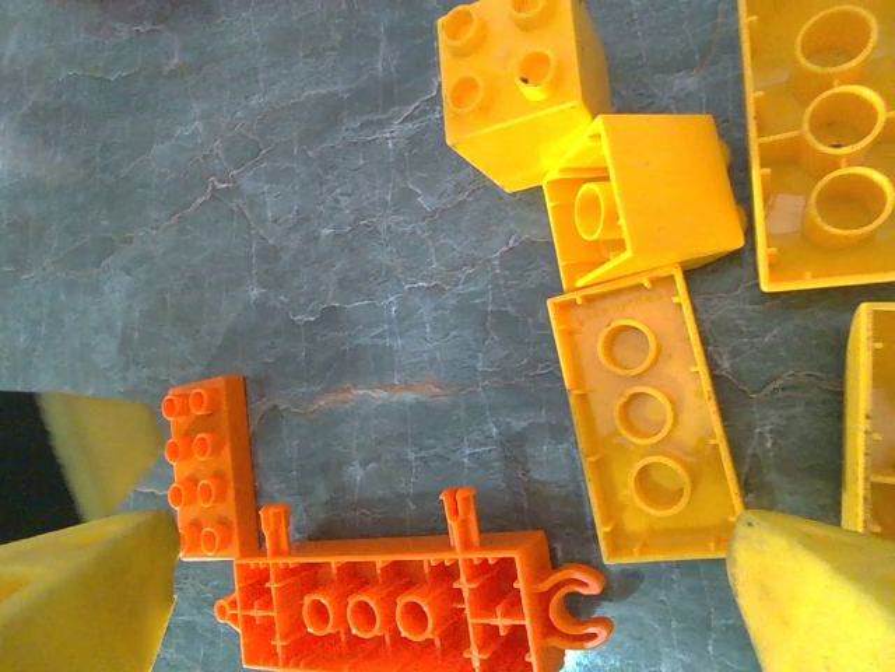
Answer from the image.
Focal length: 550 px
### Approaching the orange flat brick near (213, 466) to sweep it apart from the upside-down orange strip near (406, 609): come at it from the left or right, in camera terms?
Right.

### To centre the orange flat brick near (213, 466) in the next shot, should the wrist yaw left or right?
Left.

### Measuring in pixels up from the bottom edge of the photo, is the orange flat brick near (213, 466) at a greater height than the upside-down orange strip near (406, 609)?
Yes.

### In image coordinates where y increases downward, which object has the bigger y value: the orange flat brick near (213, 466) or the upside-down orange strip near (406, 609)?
The upside-down orange strip.

